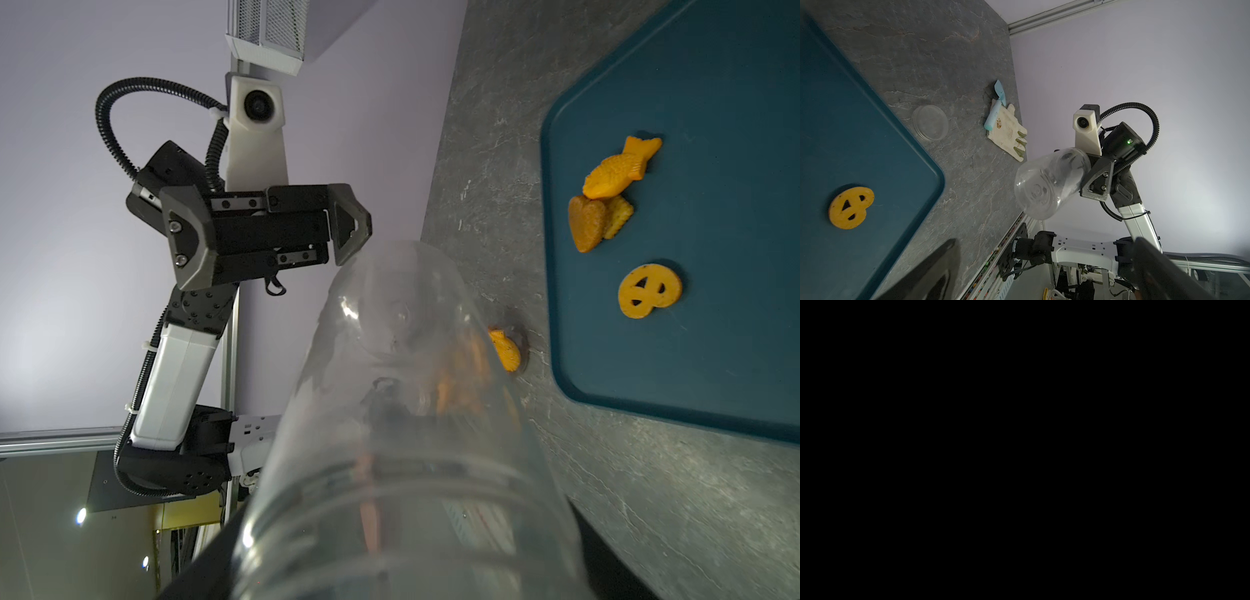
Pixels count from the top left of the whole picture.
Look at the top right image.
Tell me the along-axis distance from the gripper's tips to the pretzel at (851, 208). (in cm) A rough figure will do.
10 centimeters forward.

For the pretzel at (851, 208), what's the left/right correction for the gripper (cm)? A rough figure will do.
Around 24 centimeters left.

